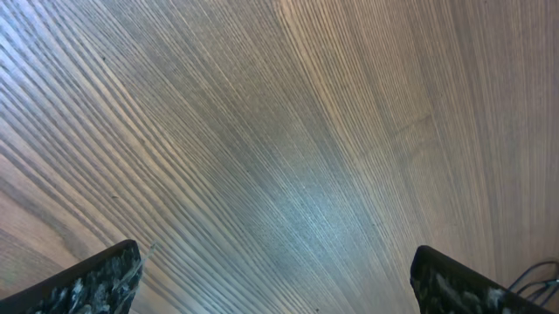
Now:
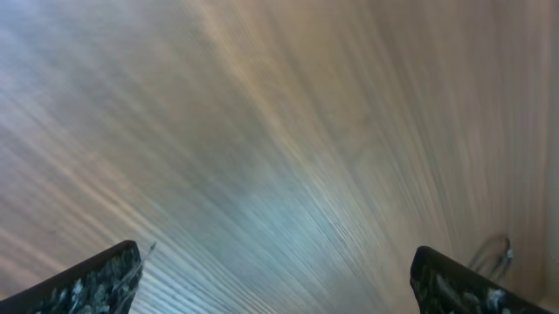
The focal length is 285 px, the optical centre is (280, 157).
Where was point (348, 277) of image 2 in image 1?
[381, 280]
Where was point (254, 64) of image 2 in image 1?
[322, 51]
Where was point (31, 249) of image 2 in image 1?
[92, 211]
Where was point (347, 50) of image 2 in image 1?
[418, 43]
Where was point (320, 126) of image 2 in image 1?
[379, 122]
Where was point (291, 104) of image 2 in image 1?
[352, 95]
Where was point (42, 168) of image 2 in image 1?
[111, 135]
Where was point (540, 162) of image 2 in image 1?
out of view
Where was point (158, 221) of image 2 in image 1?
[208, 199]
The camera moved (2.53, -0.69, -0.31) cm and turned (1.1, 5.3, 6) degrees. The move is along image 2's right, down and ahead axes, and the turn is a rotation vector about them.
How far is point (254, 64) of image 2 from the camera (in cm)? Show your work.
In image 1: (322, 51)
Lens distortion: small
Without the rotation = (322, 51) rotated by (-1.1, -5.3, -6) degrees = (284, 56)
Parallax in x = 284 - 254 = 30 px
Pixels from centre = 284 - 280 = 4 px
Depth = (focal length * move right - pixels from centre * move ahead) / parallax = (285 * 2.53 - 4 * (-0.31)) / 30 = (721.05 - (-1.24)) / 30 = 722.29 / 30 = 24.1 cm
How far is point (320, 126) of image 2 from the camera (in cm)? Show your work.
In image 1: (379, 122)
Lens distortion: small
Without the rotation = (379, 122) rotated by (-1.1, -5.3, -6) degrees = (346, 120)
Parallax in x = 346 - 320 = 26 px
Pixels from centre = 346 - 280 = 66 px
Depth = (focal length * move right - pixels from centre * move ahead) / parallax = (285 * 2.53 - 66 * (-0.31)) / 26 = (721.05 - (-20.46)) / 26 = 741.51 / 26 = 28.5 cm
